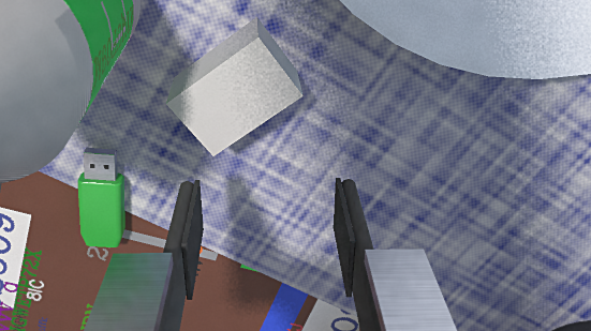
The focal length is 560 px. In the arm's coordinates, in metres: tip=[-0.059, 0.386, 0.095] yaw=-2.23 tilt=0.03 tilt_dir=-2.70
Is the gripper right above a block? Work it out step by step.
Block: pixel (234, 88)
Going straight down, the gripper lands at: (264, 143)
Offset right in the image: about -0.011 m
Offset up in the image: about 0.033 m
Image right, in the arm's axes = (cos(yaw), sin(yaw)) = (cos(-2.23), sin(-2.23)) = (-0.612, -0.790)
Image up, in the arm's axes = (-sin(yaw), cos(yaw)) = (0.790, -0.612)
Move = offset right * image right + offset up * image up = -0.011 * (-0.612, -0.790) + 0.033 * (0.790, -0.612) = (0.033, -0.012) m
Target = tip + move = (-0.059, 0.386) + (0.033, -0.012) = (-0.026, 0.374) m
Distance to move = sqrt(0.033^2 + (-0.012)^2) = 0.035 m
Lined up (within 0.02 m)? 0.035 >= 0.02, so no
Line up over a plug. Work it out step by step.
Plug: pixel (101, 198)
Going straight down, the gripper lands at: (264, 143)
Offset right in the image: about -0.066 m
Offset up in the image: about -0.018 m
Image right, in the arm's axes = (cos(yaw), sin(yaw)) = (cos(-2.23), sin(-2.23)) = (-0.612, -0.790)
Image up, in the arm's axes = (-sin(yaw), cos(yaw)) = (0.790, -0.612)
Move = offset right * image right + offset up * image up = -0.066 * (-0.612, -0.790) + (-0.018) * (0.790, -0.612) = (0.026, 0.063) m
Target = tip + move = (-0.059, 0.386) + (0.026, 0.063) = (-0.033, 0.449) m
Distance to move = sqrt(0.026^2 + 0.063^2) = 0.068 m
Lined up before the move (within 0.02 m)? 0.068 >= 0.02, so no
